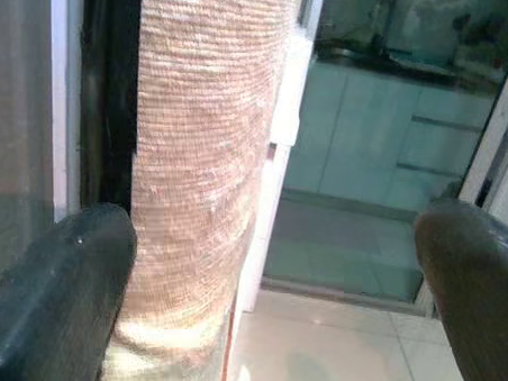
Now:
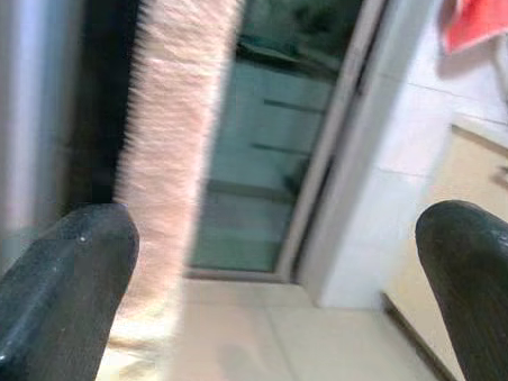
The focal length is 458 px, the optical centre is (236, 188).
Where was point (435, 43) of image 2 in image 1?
out of view
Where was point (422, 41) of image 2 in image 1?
out of view
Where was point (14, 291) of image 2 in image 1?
on the gripper
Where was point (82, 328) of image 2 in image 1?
on the gripper
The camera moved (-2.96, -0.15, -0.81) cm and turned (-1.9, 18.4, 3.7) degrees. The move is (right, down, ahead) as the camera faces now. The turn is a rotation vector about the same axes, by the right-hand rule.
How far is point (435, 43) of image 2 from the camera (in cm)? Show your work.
In image 1: out of view, so can't triangulate
Depth ~ 115.9 cm
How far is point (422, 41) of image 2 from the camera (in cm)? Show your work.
In image 1: out of view, so can't triangulate
Depth ~ 114.7 cm
